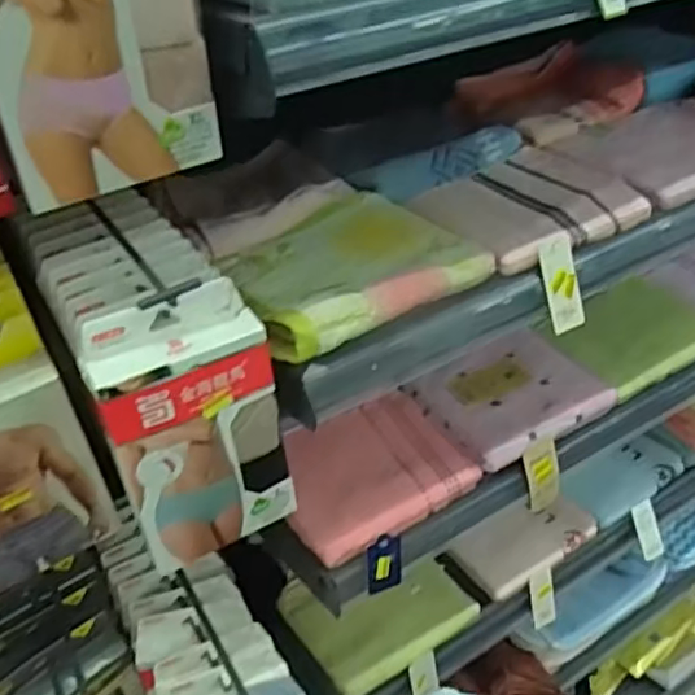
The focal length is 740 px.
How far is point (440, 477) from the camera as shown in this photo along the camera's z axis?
0.74m

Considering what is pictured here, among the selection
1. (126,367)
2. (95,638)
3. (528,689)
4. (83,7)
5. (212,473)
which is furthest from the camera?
(528,689)

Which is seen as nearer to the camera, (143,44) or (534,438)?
(143,44)

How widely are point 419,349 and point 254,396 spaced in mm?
151

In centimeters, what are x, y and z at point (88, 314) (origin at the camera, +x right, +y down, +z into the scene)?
(-16.8, -2.2, 47.8)

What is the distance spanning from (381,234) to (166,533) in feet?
0.99

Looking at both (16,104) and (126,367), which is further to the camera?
(126,367)

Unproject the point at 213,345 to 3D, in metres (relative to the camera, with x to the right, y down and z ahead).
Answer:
(-0.086, -0.001, 0.474)

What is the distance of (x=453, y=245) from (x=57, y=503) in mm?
370

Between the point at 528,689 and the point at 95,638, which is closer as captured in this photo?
the point at 95,638

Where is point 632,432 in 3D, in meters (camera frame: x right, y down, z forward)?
(0.341, 0.102, 0.882)

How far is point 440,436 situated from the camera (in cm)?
78.4

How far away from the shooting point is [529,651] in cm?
112.6

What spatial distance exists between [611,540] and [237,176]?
2.367 ft

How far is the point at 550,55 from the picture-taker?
0.93 meters

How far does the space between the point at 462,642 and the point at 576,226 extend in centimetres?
54.8

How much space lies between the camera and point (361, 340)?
558 mm

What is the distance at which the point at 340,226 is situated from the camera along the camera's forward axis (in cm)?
65.7

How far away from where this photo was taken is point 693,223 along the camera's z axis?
0.72 metres

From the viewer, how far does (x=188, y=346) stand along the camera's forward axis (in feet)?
1.54

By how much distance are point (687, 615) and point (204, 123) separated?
1.51 metres

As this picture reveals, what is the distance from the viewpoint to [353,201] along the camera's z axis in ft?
2.30

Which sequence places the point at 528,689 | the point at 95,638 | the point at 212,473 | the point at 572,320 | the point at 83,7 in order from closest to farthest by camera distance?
1. the point at 83,7
2. the point at 212,473
3. the point at 572,320
4. the point at 95,638
5. the point at 528,689
